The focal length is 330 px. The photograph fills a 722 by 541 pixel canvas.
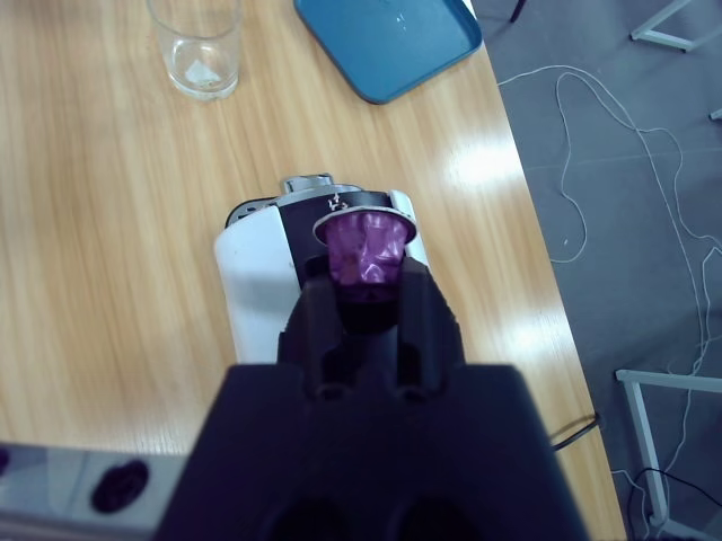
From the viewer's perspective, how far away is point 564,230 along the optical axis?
158.7cm

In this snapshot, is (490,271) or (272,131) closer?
(272,131)

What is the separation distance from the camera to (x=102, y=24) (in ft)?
1.013

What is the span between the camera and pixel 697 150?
85.26 inches

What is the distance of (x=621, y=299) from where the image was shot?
1.669 m

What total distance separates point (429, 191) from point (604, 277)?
1.633 metres

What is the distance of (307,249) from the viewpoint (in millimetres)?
128

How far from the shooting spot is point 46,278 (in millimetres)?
270

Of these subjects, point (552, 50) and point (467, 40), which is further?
point (552, 50)

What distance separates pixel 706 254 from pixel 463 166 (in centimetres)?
252.3

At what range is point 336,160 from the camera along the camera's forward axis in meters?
0.379

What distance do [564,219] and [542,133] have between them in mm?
433

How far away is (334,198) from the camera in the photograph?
0.429 feet

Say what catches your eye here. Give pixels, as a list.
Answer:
- purple coffee capsule (363,251)

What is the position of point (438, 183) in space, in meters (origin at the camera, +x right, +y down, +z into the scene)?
(0.086, -0.131, 0.425)

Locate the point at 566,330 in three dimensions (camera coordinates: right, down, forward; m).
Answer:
(0.274, 0.062, 0.467)

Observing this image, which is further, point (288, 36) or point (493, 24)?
point (493, 24)

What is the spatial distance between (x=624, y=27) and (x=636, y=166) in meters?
0.988
